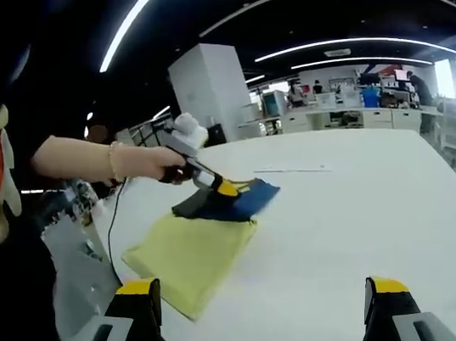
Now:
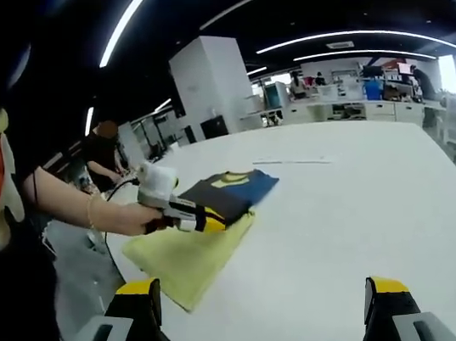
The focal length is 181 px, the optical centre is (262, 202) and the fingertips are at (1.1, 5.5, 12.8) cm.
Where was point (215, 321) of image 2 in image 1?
[219, 330]
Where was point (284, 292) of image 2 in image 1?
[288, 298]
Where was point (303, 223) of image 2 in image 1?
[306, 231]
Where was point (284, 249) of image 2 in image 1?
[287, 257]
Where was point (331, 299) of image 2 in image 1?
[334, 304]
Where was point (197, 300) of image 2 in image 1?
[201, 308]
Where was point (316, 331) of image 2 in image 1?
[320, 336]
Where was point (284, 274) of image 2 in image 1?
[288, 281]
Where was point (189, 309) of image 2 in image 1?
[193, 318]
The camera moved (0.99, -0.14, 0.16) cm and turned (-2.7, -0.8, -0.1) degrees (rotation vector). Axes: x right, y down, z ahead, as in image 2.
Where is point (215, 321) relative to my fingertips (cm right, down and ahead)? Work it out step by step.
Match in image 1: (219, 330)
Lens distortion: too large to triangulate
Depth: about 20.4 cm
Right of the camera: about -6.6 cm
Down from the camera: about 16.6 cm
From the fingertips = (right, down, depth) - fingertips = (-6.6, 16.6, 20.4) - (1.1, 5.5, 12.8) = (-7.7, 11.1, 7.6) cm
Between the fingers? no
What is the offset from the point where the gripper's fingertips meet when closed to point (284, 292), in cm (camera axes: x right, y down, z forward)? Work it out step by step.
Match in image 1: (288, 298)
Lens distortion: too large to triangulate
Depth: about 22.3 cm
Right of the camera: about 2.9 cm
Down from the camera: about 12.2 cm
From the fingertips = (right, down, depth) - fingertips = (2.9, 12.2, 22.3) - (1.1, 5.5, 12.8) = (1.8, 6.7, 9.5) cm
Between the fingers? no
